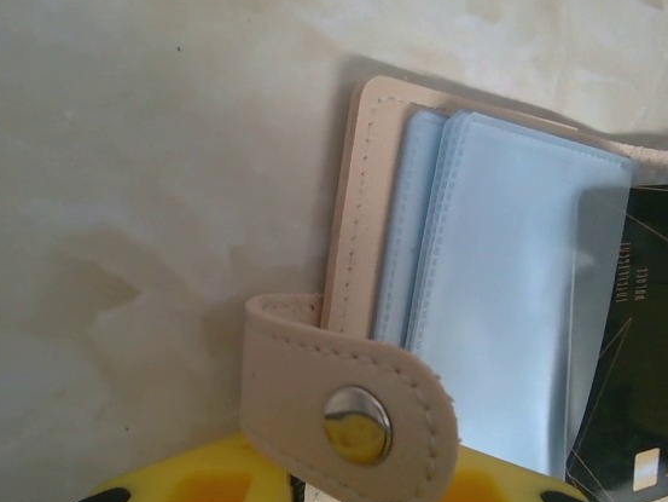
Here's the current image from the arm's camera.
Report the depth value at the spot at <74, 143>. ~0.071 m
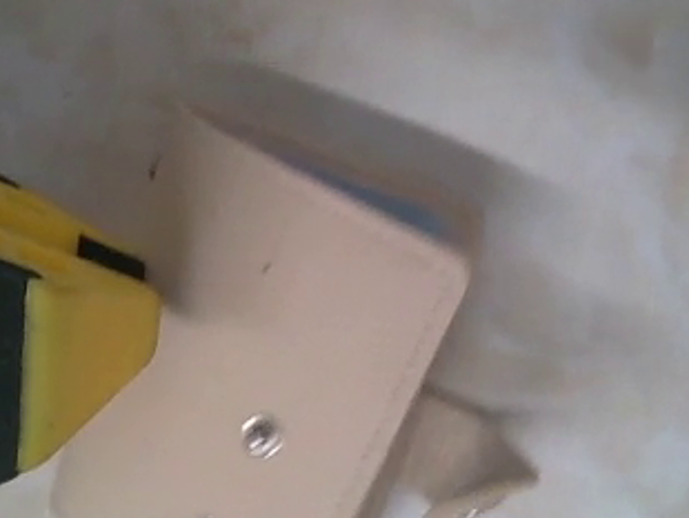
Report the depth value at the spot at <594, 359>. ~0.178 m
